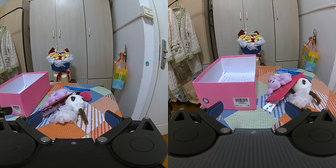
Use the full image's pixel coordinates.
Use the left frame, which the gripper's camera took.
Prompt: Farther one, the colourful bag located at (x=120, y=77) or the purple plush located at (x=56, y=96)?
[A] the purple plush
[B] the colourful bag
Response: [B] the colourful bag

Prompt: Estimate the physical length of the purple plush located at (x=56, y=96) from the picture.
[A] 6.5 cm
[B] 10.6 cm
Response: [B] 10.6 cm

